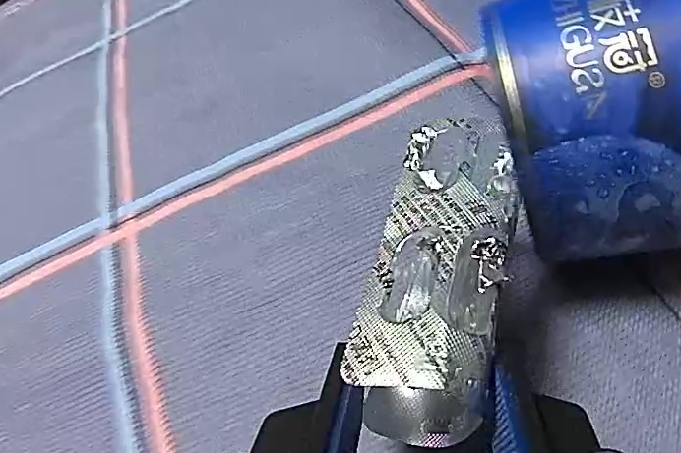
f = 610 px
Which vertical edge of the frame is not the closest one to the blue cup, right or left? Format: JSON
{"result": "left"}

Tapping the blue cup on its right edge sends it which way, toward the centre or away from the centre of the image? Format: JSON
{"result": "toward the centre"}

